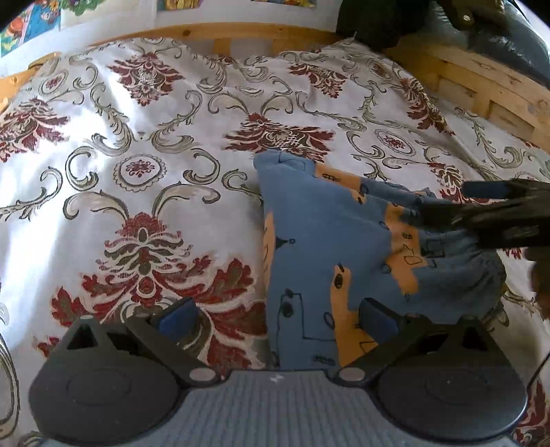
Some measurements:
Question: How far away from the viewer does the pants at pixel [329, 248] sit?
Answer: approximately 160mm

